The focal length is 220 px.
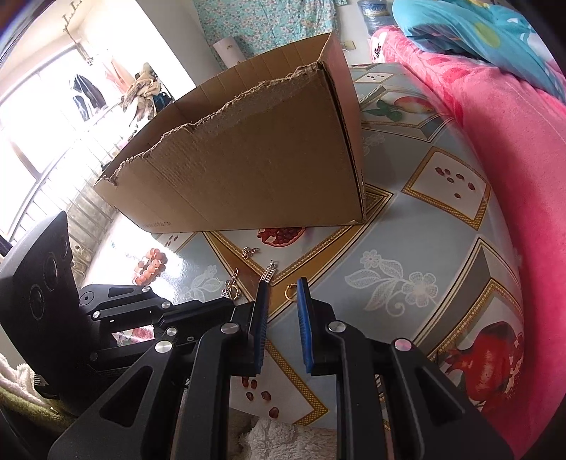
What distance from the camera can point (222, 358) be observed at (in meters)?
0.063

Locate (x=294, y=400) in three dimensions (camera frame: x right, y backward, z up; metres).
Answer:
(0.008, -0.101, -0.098)

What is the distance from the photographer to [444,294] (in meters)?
0.094

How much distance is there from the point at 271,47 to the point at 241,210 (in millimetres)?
2163

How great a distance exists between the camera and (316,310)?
9.1 centimetres

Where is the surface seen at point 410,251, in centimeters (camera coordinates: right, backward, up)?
(8.2, -12.0, -1.1)

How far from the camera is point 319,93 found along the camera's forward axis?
78 millimetres

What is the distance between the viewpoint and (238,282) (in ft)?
0.554

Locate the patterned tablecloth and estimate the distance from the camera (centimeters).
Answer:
[442,248], 10.8 centimeters

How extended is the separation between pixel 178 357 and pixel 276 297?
9.0 centimetres

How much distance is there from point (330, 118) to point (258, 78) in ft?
0.815

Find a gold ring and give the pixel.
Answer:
(291, 292)

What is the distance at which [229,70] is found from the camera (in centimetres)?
25.1

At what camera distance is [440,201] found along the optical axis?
124 millimetres

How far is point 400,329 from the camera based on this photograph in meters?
0.099

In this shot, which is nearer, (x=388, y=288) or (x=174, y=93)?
(x=388, y=288)

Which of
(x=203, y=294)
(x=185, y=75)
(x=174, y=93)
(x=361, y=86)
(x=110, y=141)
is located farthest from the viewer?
(x=110, y=141)

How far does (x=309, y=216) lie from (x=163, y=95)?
235.4cm

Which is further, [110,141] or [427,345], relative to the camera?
[110,141]
